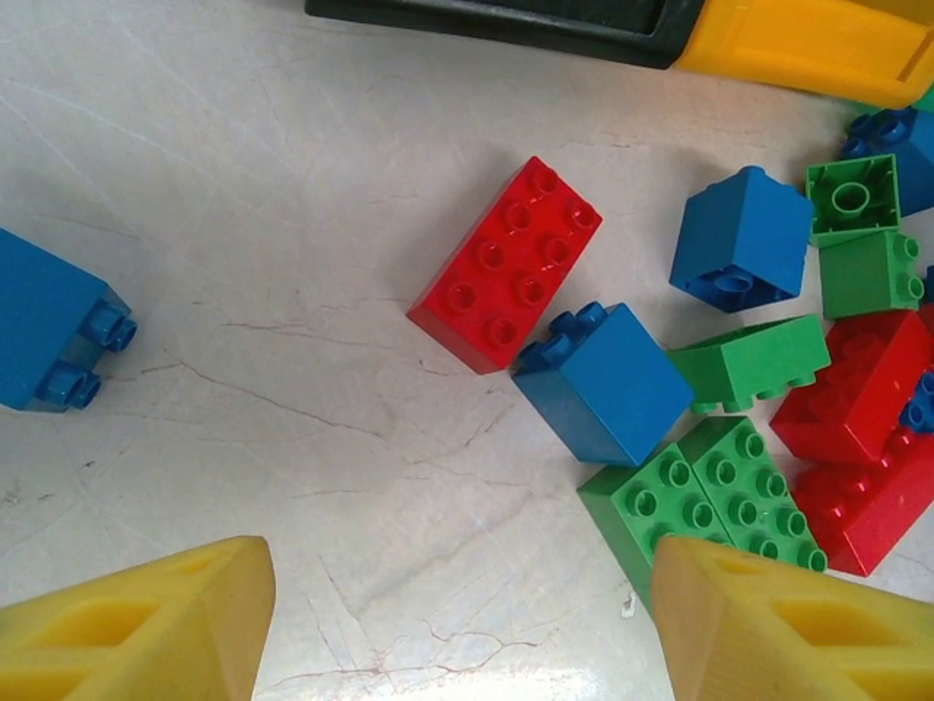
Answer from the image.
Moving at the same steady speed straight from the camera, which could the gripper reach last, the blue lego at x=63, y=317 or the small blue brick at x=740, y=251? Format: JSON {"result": "the small blue brick"}
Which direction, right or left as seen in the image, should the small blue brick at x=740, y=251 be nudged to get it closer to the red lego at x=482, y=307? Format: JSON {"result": "left"}
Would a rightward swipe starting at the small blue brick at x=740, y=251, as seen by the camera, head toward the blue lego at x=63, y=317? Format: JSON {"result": "no"}
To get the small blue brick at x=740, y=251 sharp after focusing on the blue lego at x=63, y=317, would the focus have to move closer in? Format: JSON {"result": "no"}
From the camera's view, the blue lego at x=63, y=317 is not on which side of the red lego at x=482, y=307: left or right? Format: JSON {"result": "right"}
